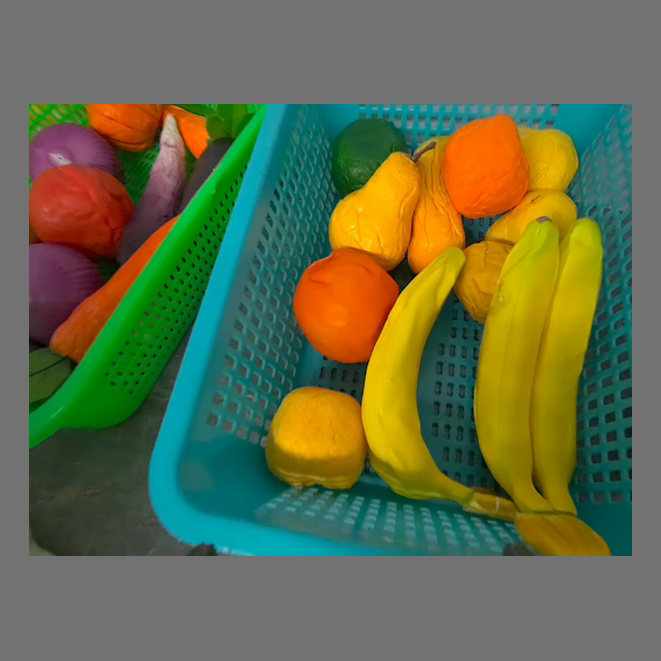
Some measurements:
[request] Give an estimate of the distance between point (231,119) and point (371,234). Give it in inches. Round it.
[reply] About 7 in apart.
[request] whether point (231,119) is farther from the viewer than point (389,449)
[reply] Yes.
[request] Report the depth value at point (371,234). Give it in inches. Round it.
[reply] That's 11 in.
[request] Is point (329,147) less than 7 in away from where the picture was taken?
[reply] No.
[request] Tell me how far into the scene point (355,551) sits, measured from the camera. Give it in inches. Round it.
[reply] Close to 6 in.
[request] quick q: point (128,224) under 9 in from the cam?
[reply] No.
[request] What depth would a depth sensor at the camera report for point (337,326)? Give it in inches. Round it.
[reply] About 10 in from the camera.
